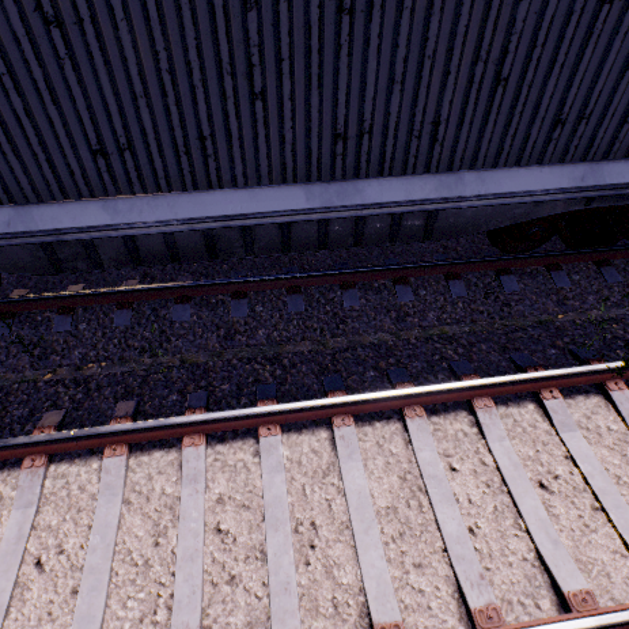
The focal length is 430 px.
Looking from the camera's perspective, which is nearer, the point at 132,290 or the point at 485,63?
the point at 485,63

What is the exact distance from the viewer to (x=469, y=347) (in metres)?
5.61

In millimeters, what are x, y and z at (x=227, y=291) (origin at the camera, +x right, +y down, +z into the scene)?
(-1225, -342, 6049)

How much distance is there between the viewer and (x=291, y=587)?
368cm

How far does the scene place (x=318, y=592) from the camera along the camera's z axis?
371 cm

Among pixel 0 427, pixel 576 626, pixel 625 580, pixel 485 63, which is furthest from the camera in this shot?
pixel 0 427

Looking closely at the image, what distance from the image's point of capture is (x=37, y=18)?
11.3 feet

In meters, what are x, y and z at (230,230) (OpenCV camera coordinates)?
(-1.01, -1.02, 5.13)

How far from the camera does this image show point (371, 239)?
555cm

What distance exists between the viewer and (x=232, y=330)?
5.73m

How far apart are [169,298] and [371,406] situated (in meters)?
3.14

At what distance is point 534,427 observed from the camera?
4757 mm

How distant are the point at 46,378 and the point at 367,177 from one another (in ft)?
15.0

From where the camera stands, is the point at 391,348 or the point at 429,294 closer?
the point at 391,348

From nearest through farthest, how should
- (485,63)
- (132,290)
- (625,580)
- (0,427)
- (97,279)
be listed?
1. (625,580)
2. (485,63)
3. (0,427)
4. (132,290)
5. (97,279)

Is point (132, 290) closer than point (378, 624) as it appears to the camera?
No

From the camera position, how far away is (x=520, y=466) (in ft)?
14.4

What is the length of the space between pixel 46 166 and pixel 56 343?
2.32m

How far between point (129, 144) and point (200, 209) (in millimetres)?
962

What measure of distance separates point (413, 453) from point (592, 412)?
2.09m

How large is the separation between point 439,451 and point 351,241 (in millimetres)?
2642

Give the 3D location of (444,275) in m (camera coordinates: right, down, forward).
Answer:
(1.89, -0.59, 6.35)

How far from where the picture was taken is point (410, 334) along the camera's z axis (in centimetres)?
581
